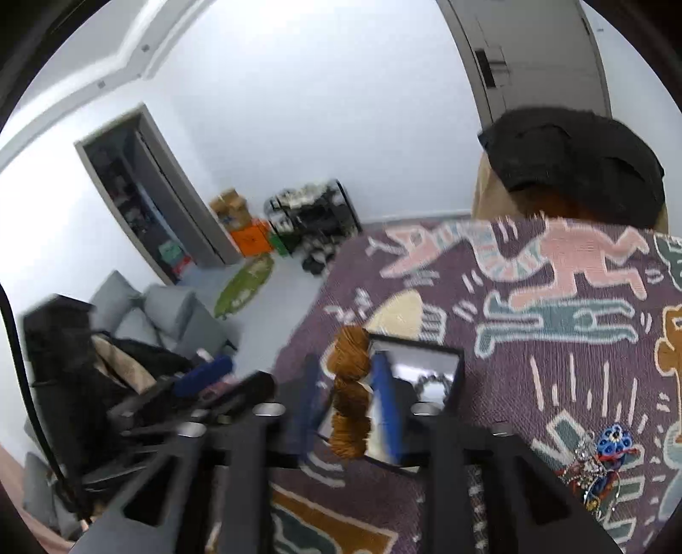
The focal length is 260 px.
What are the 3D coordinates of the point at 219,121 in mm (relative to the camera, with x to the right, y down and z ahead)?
(-1026, -1404, 1622)

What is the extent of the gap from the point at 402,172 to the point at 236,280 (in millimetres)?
1759

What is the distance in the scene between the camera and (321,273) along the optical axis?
183.6cm

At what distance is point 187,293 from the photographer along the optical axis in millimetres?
1281

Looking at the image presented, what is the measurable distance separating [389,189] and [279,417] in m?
1.785

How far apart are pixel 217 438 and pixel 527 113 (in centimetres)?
71.2

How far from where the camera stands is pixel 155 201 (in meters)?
2.180

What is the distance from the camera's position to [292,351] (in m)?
0.350

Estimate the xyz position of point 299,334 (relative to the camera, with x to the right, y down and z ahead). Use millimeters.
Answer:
(-66, 60, 372)

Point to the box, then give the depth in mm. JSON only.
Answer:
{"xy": [419, 358], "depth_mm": 247}

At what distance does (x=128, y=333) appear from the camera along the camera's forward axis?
121.8 centimetres

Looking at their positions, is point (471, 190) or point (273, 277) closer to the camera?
point (471, 190)

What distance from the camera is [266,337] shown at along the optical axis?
1.591 metres

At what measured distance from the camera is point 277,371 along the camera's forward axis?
0.329 meters

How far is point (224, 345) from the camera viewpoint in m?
1.522

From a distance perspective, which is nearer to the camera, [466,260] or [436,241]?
[466,260]

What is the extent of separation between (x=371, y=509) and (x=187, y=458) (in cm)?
20.9

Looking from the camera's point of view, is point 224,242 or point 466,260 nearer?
point 466,260
